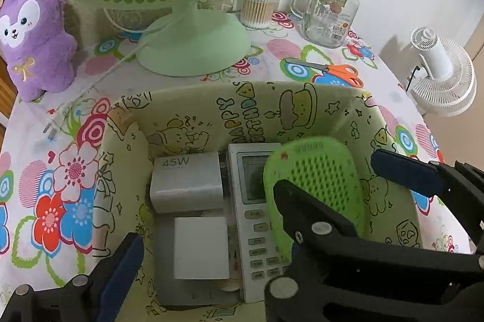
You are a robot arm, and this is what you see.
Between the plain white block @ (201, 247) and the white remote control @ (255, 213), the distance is 0.045 m.
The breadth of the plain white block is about 0.038 m.
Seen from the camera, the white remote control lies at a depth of 0.155 m.
